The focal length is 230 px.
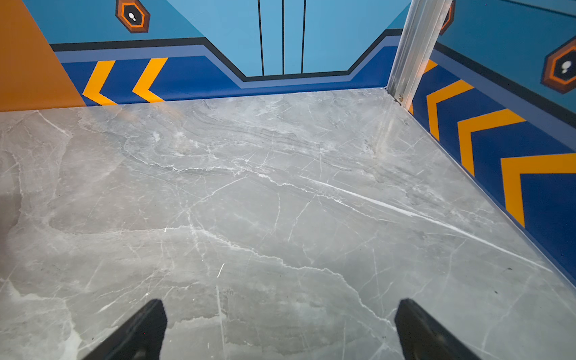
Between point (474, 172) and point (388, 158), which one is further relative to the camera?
point (474, 172)

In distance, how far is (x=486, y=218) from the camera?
0.224m

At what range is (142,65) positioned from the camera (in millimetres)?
375

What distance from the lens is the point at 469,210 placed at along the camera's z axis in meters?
0.231

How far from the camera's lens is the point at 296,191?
0.248m

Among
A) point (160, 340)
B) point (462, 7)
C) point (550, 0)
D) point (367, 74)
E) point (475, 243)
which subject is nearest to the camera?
point (160, 340)

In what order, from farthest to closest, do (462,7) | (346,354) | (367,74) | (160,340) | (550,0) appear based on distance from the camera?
(367,74) > (462,7) > (550,0) > (346,354) > (160,340)

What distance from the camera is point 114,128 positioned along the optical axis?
1.075 ft

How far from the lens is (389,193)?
24.6 centimetres

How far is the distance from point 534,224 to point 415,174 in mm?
145

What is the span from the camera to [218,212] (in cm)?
22.9

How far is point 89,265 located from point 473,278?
1.049 ft

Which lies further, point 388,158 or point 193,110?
point 193,110

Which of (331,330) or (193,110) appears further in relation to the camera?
(193,110)

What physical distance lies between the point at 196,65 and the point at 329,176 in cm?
29.7

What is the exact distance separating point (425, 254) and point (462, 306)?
4.1 centimetres

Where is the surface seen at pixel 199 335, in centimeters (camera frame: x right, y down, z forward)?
(-6.2, 10.2, 15.8)

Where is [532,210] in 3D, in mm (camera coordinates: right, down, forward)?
(282, 33, 263)

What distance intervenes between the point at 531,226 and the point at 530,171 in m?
0.060

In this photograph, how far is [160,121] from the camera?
341mm

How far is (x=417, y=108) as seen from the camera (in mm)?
428

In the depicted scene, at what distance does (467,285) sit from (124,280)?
277 mm

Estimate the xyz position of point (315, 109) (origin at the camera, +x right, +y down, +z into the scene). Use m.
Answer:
(0.045, -0.105, 0.366)
